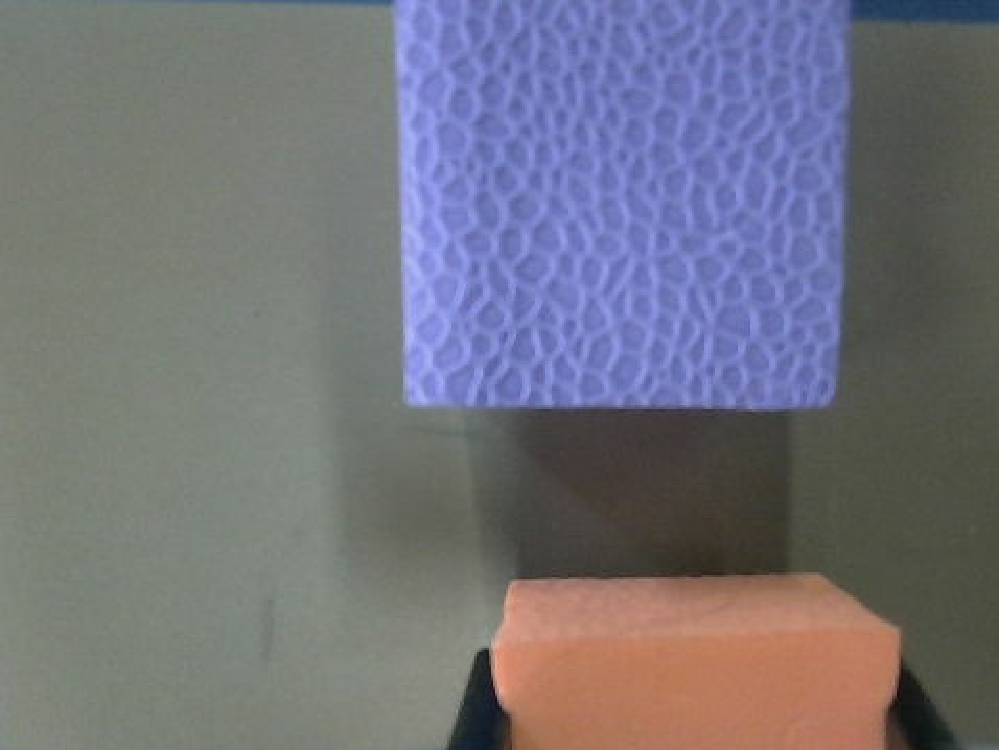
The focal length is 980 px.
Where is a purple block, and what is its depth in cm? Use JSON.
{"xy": [628, 132], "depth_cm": 12.7}
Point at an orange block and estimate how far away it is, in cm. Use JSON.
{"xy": [697, 719], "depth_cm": 13.6}
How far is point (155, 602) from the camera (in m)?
0.191
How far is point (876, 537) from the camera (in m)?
0.198
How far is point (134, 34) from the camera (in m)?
0.180
